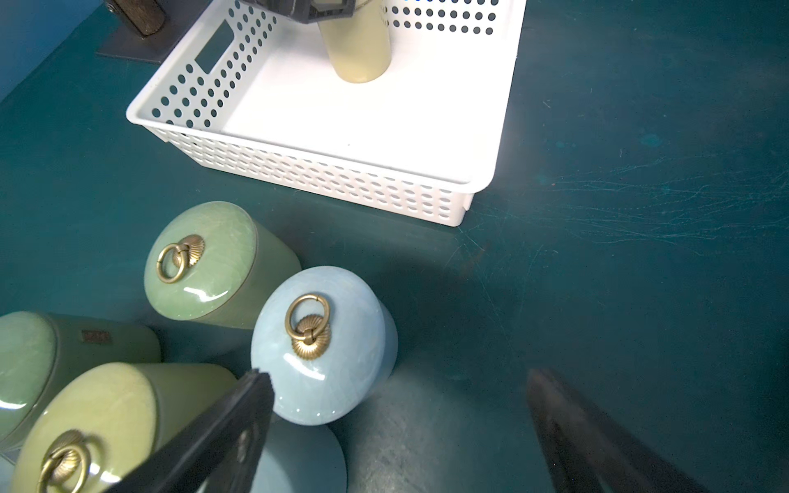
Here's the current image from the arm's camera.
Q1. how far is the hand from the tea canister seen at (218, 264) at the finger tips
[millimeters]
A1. 157 millimeters.

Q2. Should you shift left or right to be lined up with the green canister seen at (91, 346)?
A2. Left.

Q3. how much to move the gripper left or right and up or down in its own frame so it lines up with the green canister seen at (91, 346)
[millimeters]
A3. Left 222 millimeters, down 70 millimeters.

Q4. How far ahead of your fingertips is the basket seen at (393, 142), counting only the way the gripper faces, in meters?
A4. 0.269 meters.

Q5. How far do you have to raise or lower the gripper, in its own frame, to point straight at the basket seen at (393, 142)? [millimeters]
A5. Up 34 millimeters.

